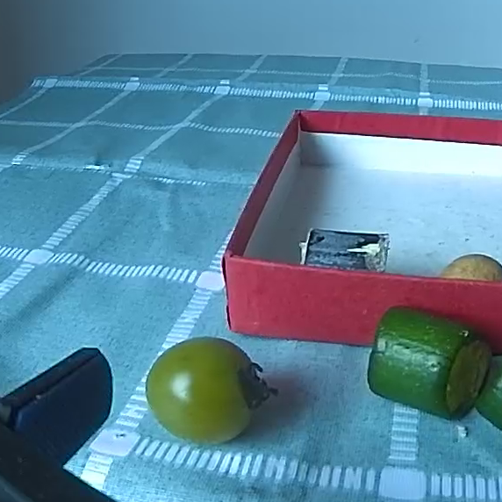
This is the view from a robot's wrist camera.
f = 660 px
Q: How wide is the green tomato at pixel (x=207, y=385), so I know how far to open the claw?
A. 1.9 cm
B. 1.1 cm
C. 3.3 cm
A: C.
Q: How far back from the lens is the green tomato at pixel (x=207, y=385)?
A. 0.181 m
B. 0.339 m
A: A.
